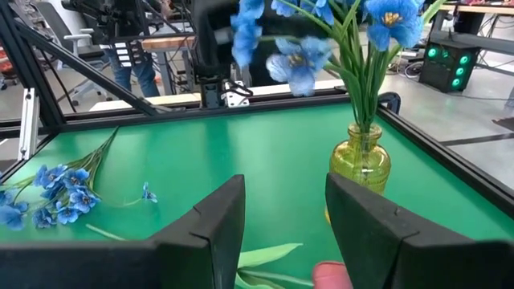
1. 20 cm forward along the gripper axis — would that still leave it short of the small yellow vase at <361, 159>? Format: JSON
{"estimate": false}
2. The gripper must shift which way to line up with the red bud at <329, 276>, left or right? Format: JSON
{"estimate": "right"}
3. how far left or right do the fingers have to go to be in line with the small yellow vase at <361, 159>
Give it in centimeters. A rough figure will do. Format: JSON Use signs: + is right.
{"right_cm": 7}
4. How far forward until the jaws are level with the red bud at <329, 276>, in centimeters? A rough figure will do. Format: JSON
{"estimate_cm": 8}
